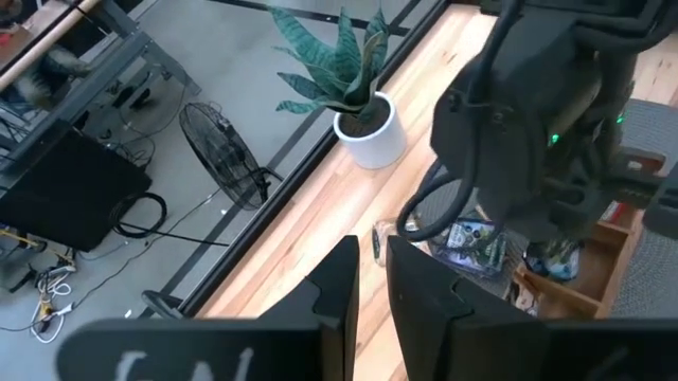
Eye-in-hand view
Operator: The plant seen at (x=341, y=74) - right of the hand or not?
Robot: No
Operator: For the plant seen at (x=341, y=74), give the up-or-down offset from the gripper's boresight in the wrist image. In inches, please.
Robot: Up: 1.9 inches
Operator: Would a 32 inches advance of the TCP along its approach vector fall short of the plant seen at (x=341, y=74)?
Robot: No
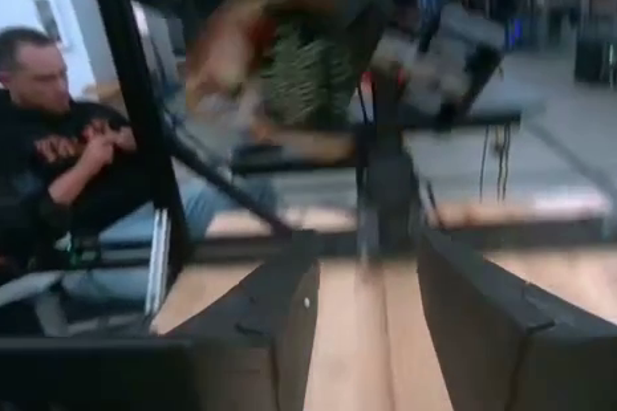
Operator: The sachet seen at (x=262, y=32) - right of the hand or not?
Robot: No
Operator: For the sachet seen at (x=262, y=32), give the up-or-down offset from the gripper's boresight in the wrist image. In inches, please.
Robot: Up: 1.9 inches
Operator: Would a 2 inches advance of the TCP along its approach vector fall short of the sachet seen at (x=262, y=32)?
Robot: Yes
